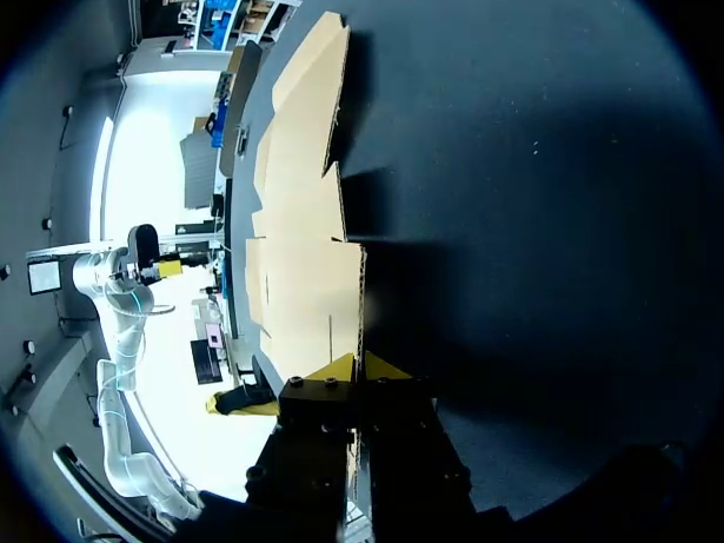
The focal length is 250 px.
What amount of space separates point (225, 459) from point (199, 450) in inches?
16.63

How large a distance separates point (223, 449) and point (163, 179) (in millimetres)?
3745

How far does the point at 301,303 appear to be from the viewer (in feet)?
0.609

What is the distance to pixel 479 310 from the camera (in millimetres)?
78

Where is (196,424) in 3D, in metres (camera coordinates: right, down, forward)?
(-2.215, 2.063, 2.292)

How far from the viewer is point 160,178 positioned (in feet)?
7.334

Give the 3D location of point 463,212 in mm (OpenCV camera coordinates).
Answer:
(36, -21, 81)

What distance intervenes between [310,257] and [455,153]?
11.7 cm

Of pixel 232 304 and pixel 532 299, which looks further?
pixel 232 304

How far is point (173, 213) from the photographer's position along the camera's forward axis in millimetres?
2413

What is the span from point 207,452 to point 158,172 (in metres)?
3.878

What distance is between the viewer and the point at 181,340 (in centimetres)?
259.1

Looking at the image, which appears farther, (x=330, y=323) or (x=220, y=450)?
(x=220, y=450)

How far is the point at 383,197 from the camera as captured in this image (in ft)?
0.379

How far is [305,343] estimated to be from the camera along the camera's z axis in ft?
0.600

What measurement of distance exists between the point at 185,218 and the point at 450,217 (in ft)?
11.057

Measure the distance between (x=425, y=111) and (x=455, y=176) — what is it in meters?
0.034

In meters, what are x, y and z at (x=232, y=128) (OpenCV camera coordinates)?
(-0.959, -1.052, 1.435)

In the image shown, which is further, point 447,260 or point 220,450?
point 220,450

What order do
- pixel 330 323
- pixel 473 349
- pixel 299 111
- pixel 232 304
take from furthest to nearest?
pixel 232 304 > pixel 299 111 > pixel 330 323 > pixel 473 349

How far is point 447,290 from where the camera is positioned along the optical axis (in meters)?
0.089

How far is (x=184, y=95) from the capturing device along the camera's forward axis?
206.2 cm

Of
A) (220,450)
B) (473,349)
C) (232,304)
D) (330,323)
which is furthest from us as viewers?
(220,450)
